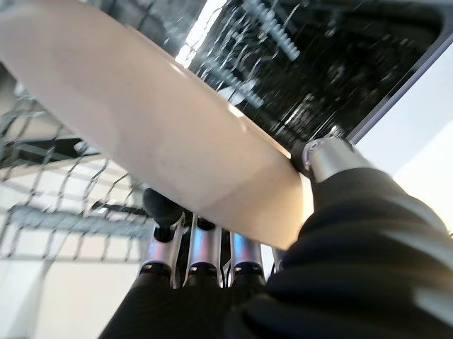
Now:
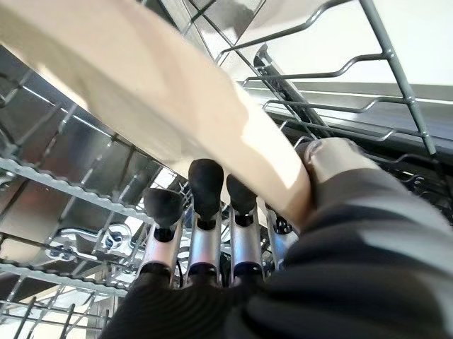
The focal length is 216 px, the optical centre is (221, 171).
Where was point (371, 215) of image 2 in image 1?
on the gripper
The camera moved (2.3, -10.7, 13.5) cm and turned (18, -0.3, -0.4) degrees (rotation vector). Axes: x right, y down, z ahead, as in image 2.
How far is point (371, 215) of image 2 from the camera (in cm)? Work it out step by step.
Match in image 1: it moves with the camera, so can't triangulate
Depth by eye ≈ 5.0 cm
